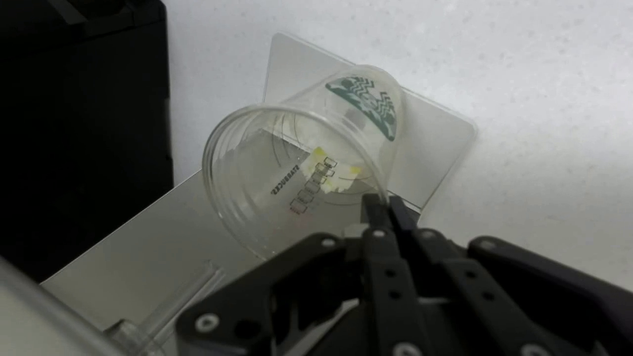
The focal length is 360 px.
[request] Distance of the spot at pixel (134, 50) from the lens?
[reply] Roughly 0.356 meters.
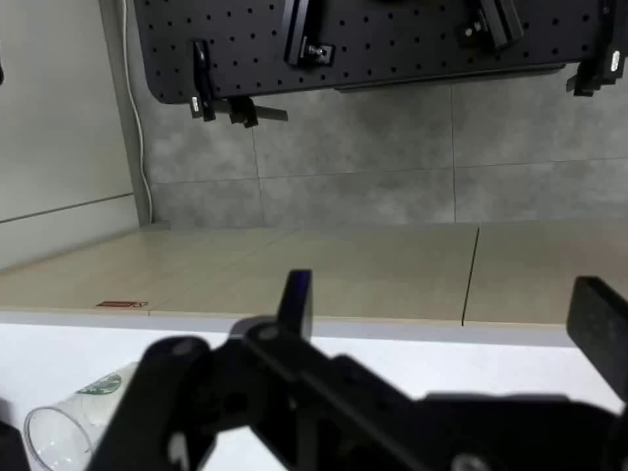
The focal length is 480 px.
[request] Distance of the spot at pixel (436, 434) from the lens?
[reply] Roughly 0.073 meters.
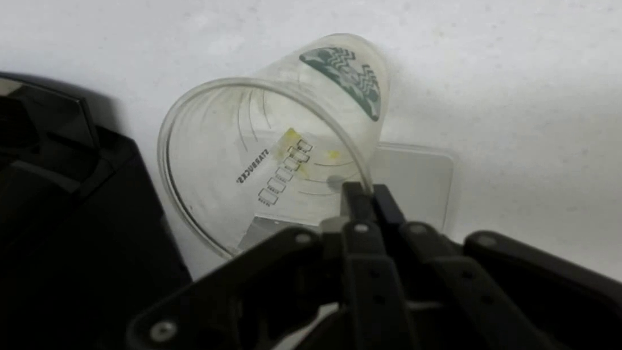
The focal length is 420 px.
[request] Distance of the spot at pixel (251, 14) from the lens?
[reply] Roughly 0.309 meters.
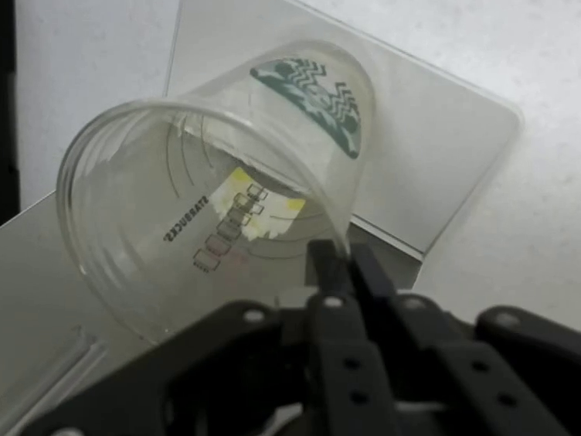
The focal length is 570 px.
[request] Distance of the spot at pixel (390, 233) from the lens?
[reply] Roughly 0.326 meters.
